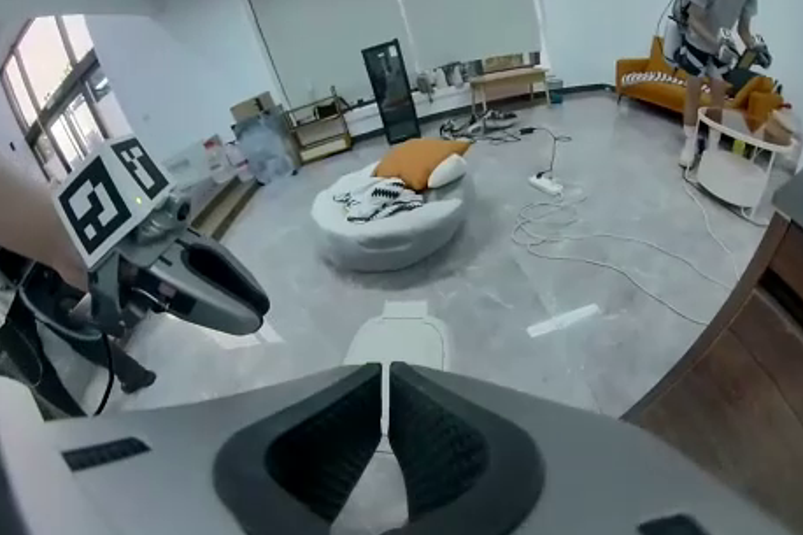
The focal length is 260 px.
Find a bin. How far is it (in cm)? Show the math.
Pixel: (393, 334)
Edge pixels: (353, 340), (446, 334)
Size in the image = √((446 − 353)² + (340 − 334)²) = 93 px
Real size ≈ 19.7 cm
Distance from the camera = focal length × real size / size in the image = 260 × 19.7 / 93 = 55.1 cm
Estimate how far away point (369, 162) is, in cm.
265.0
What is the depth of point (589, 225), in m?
1.145
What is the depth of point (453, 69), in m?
2.918
